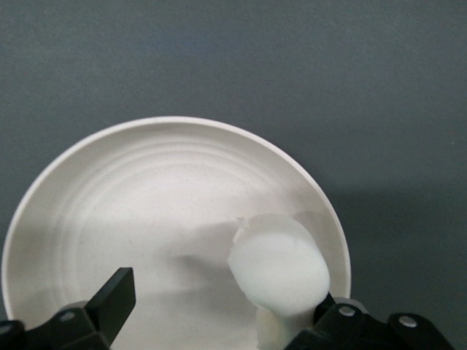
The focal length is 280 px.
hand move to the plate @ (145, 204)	left by 4.7 cm, up by 4.4 cm and forward by 1.9 cm
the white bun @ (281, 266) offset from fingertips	right by 2.9 cm, up by 3.0 cm and back by 4.5 cm
